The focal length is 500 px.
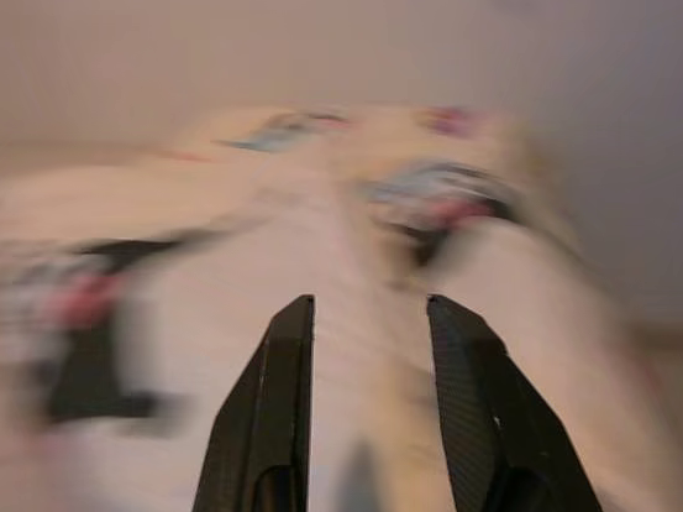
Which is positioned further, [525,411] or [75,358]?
[75,358]

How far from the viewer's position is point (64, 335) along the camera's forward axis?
271 millimetres

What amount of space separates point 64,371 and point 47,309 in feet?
0.155

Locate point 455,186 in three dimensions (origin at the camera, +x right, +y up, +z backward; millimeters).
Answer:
(100, 62, -444)

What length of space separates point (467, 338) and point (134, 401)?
0.621 ft

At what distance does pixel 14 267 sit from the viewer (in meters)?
0.310

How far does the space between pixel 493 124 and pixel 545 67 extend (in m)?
0.181

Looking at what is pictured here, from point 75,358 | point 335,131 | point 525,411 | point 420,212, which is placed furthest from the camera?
point 335,131

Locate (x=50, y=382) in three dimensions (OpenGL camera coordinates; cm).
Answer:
(-15.1, -6.6, -25.6)

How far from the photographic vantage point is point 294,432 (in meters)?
0.074

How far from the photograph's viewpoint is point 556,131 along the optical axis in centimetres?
88.0

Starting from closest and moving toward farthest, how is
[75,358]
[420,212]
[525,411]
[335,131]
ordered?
[525,411]
[75,358]
[420,212]
[335,131]

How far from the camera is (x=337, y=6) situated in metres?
0.850

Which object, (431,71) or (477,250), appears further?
(431,71)

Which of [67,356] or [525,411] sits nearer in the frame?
[525,411]

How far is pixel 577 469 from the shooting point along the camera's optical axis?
0.227 feet

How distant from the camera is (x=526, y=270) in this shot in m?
0.299

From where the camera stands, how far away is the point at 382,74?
2.896ft

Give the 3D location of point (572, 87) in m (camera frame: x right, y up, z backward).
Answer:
(0.389, 0.285, -0.849)

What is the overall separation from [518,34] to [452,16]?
112 millimetres

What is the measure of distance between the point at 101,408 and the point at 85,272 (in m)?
0.102

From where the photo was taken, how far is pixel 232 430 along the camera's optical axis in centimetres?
7.4

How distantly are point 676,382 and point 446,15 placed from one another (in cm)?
77.8
